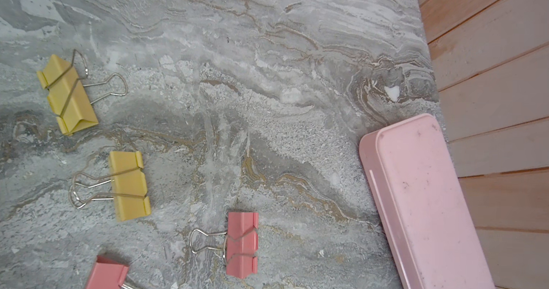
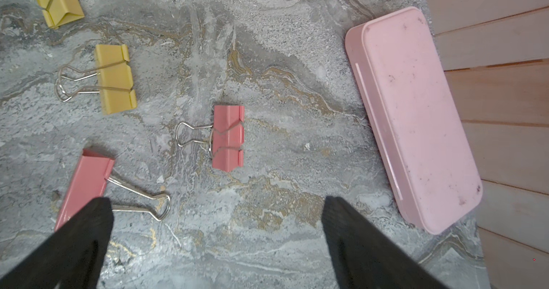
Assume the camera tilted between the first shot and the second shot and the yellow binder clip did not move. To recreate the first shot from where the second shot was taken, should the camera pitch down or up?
up

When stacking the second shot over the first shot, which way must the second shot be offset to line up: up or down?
down

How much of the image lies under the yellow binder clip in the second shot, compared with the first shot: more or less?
more

